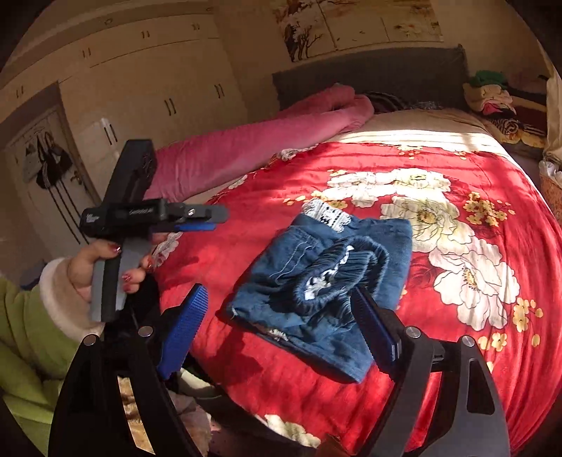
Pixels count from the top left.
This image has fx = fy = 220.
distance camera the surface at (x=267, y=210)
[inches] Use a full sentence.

From the lens, the surface at (x=267, y=210) is about 19.2 in away.

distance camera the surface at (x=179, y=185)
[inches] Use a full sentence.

From the lens, the surface at (x=179, y=185) is about 30.0 in away.

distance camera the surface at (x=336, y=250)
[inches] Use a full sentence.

From the lens, the surface at (x=336, y=250) is about 8.7 in away.

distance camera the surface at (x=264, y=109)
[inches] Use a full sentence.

From the lens, the surface at (x=264, y=109) is about 104.2 in away.

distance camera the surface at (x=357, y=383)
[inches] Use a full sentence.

From the lens, the surface at (x=357, y=383) is about 6.3 in away.

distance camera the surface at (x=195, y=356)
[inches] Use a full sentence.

From the lens, the surface at (x=195, y=356) is about 11.0 in away.

